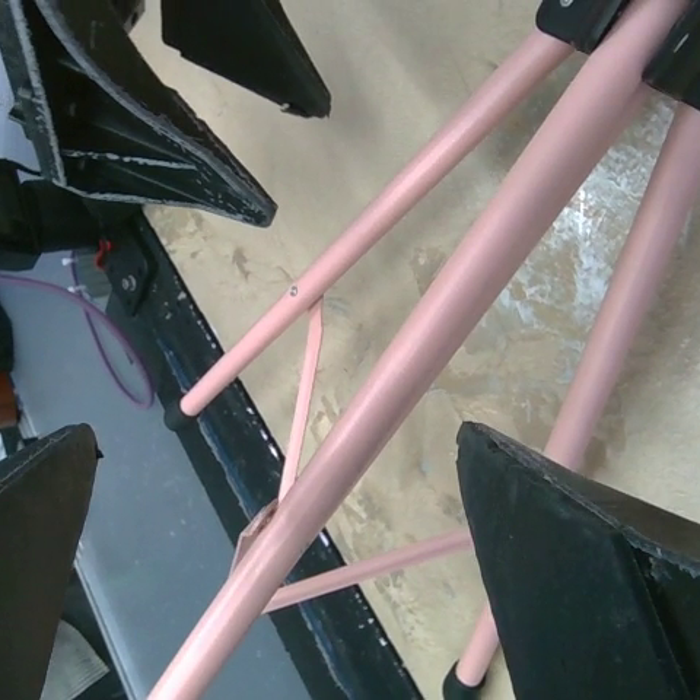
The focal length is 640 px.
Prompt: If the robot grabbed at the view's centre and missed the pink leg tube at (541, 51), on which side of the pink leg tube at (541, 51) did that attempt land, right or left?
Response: left

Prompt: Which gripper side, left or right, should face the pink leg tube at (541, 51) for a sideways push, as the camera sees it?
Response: right

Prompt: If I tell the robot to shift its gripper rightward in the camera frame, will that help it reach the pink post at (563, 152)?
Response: yes

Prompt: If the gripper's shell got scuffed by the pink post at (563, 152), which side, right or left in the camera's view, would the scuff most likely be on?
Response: right

